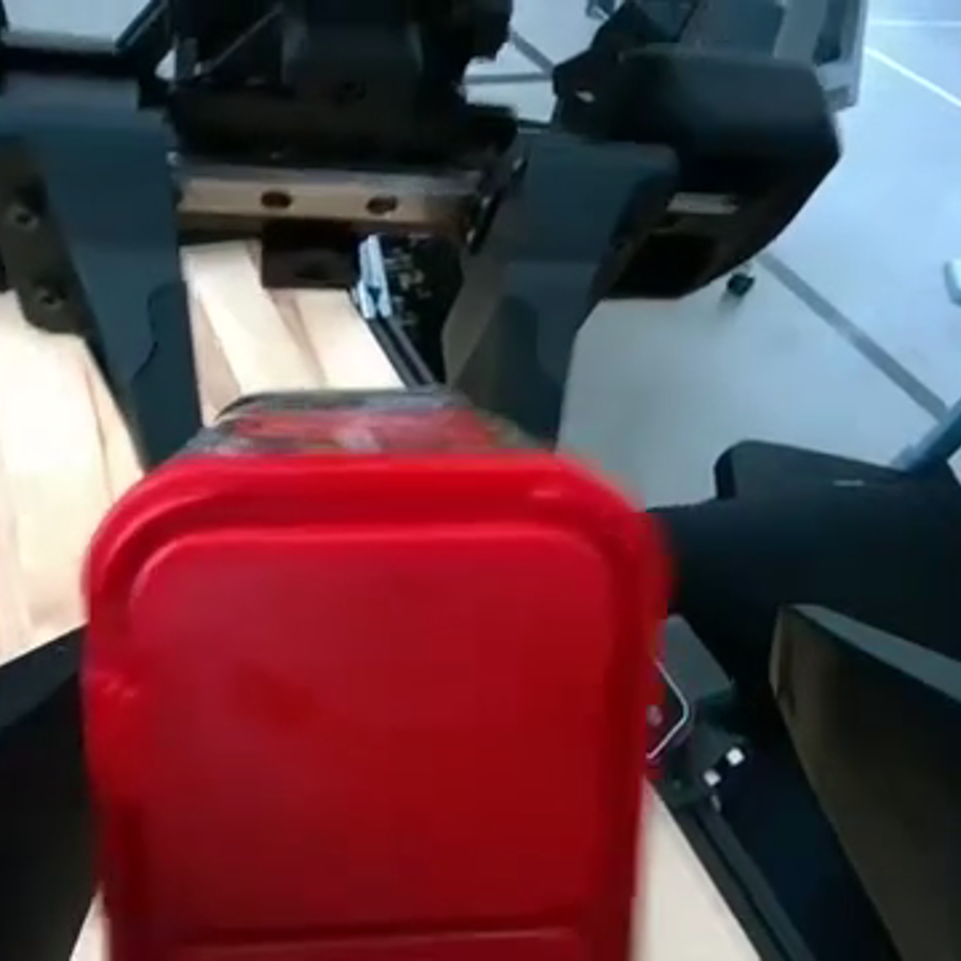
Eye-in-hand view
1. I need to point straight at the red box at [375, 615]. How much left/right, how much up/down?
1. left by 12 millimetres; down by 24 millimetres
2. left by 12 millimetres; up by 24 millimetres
2.
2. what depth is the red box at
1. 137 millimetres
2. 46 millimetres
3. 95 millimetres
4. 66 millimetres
4.
